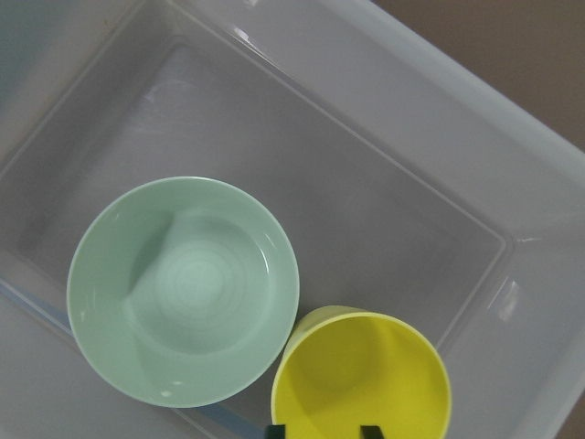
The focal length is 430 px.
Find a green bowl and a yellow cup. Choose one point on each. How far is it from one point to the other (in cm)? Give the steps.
Green bowl: pixel (184, 283), depth ≈ 26.7 cm
Yellow cup: pixel (356, 368), depth ≈ 25.4 cm
Offset in the image plane ≈ 11.7 cm
Depth offset = 26.7 − 25.4 = 1.3 cm
Distance = √(offset in the image plane² + depth offset²) = √(11.7² + 1.3²) = 11.8 cm
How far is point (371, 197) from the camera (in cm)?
27.8
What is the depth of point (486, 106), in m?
0.187
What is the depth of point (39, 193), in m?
0.269
